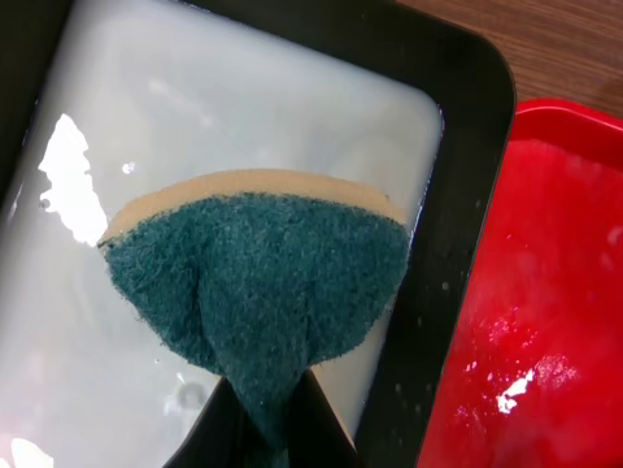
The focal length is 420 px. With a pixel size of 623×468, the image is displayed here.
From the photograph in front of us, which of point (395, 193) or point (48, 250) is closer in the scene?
point (48, 250)

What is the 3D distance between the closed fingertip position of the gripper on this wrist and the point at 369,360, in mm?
105

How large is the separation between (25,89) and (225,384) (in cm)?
15.0

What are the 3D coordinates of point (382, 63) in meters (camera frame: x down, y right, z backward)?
(-0.074, 0.030, -0.187)

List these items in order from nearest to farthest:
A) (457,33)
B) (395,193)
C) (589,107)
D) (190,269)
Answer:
(190,269), (457,33), (395,193), (589,107)

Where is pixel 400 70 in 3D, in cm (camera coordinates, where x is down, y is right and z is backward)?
(-7.1, 3.8, -18.9)

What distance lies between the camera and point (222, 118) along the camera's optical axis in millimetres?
181

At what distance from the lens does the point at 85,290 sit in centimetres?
16.8

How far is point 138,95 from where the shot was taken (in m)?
0.173

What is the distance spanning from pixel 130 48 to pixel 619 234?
0.245 meters

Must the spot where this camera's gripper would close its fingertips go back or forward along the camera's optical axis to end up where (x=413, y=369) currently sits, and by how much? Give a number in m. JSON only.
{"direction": "forward", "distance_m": 0.072}

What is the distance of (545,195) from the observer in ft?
0.694

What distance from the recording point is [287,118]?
0.612ft

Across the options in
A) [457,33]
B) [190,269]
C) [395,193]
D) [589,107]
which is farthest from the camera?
[589,107]

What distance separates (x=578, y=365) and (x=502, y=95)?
0.449 feet

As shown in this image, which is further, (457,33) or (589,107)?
(589,107)

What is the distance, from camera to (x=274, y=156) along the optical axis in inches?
7.29

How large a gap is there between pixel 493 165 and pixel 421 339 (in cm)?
7.1

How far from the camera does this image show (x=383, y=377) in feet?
0.598

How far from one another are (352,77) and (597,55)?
12.8cm

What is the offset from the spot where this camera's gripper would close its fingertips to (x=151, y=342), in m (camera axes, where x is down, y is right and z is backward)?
(0.012, -0.058, -0.078)

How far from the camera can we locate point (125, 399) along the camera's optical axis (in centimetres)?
17.0

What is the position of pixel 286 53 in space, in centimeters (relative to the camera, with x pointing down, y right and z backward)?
(-8.0, -1.2, -18.7)

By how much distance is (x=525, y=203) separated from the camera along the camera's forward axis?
0.209m

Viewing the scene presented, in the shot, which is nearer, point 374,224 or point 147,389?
point 374,224

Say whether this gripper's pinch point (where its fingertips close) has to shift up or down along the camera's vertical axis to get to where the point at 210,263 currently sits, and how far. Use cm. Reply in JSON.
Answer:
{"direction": "up", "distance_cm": 2.9}

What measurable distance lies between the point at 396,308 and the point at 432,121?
8.7 cm
